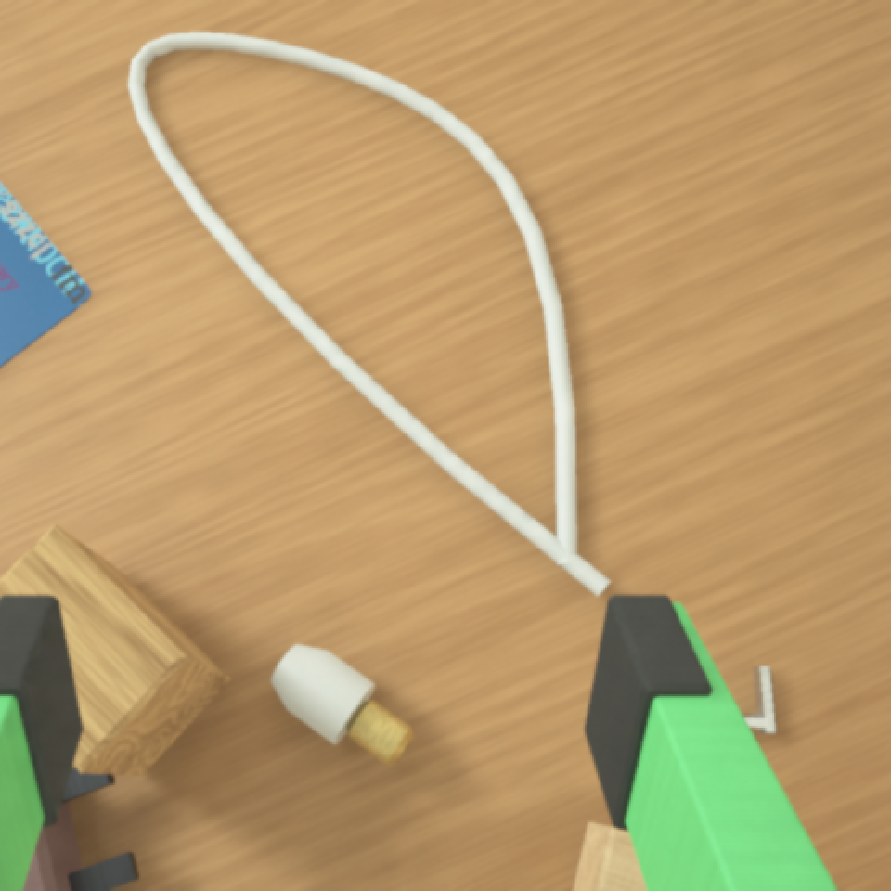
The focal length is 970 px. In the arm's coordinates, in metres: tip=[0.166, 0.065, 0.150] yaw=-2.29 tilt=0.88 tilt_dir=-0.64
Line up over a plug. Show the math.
Plug: at (338, 702)
Where the gripper would land if it went straight down: (380, 723)
Gap right in the image ≈ -0.009 m
Gap up in the image ≈ 0.004 m
Image right, in the arm's axes = (cos(yaw), sin(yaw)) = (cos(-2.29), sin(-2.29)) = (-0.659, -0.752)
Image up, in the arm's axes = (-sin(yaw), cos(yaw)) = (0.752, -0.659)
Move = gap right × image right + gap up × image up = -0.009 × (-0.659, -0.752) + 0.004 × (0.752, -0.659) = (0.009, 0.004) m
Goal = tip + move = (0.166, 0.065) + (0.009, 0.004) = (0.175, 0.069) m
Length of the move = √(0.009² + 0.004²) = 0.010 m
Lined up before moving (within 0.02 m)? 0.010 < 0.02, so yes
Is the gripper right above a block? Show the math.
Block: at (112, 654)
Where the gripper would land if it went straight down: (380, 723)
Gap right in the image ≈ -0.054 m
Gap up in the image ≈ 0.012 m
Image right, in the arm's axes = (cos(yaw), sin(yaw)) = (cos(-2.29), sin(-2.29)) = (-0.659, -0.752)
Image up, in the arm's axes = (-sin(yaw), cos(yaw)) = (0.752, -0.659)
Move = gap right × image right + gap up × image up = -0.054 × (-0.659, -0.752) + 0.012 × (0.752, -0.659) = (0.045, 0.033) m
Goal = tip + move = (0.166, 0.065) + (0.045, 0.033) = (0.211, 0.098) m
Length of the move = √(0.045² + 0.033²) = 0.056 m
Lined up (within 0.02 m)? 0.056 ≥ 0.02, so no
